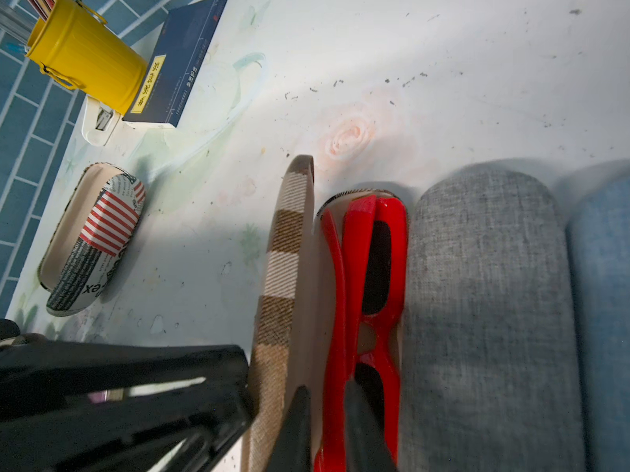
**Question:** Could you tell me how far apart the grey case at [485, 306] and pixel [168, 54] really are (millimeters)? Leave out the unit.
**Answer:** 490

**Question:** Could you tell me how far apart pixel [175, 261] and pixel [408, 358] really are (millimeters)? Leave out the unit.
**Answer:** 249

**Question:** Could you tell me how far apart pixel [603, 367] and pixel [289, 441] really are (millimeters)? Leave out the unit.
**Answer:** 100

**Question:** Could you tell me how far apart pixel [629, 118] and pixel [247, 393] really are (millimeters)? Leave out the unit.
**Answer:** 205

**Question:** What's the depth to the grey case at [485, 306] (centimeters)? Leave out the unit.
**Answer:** 10.2

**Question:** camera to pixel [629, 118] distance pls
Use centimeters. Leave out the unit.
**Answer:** 12.4

